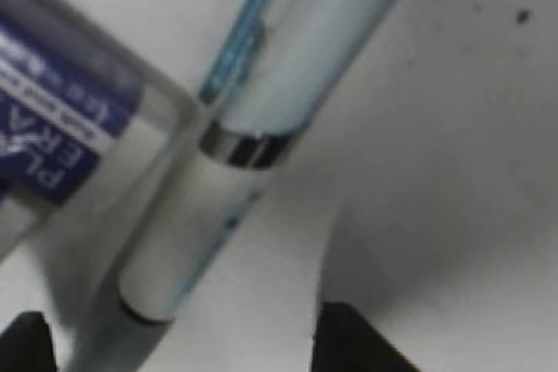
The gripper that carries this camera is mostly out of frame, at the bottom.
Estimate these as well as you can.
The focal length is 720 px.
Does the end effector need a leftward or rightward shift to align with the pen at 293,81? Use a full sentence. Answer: Relative to my fingers, the pen at 293,81 is on my right.
